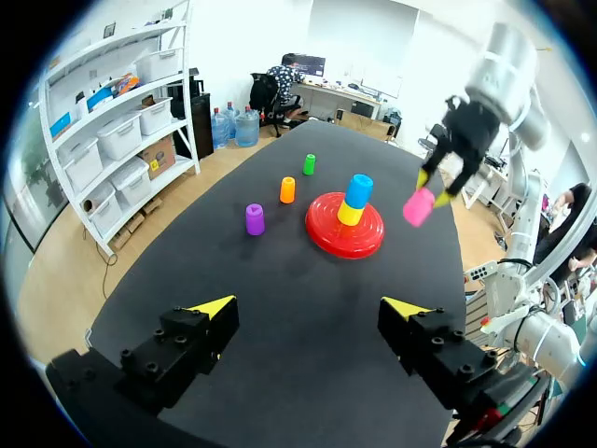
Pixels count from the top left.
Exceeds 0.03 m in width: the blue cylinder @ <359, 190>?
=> Yes.
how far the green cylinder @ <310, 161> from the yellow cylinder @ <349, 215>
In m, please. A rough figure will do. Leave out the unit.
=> 0.21
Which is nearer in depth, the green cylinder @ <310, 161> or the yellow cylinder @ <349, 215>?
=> yellow cylinder
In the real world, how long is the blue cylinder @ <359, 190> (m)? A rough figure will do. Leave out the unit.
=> 0.07
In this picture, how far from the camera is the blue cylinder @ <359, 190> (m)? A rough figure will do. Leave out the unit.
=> 0.33
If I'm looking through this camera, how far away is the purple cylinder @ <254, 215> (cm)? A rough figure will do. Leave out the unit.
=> 34
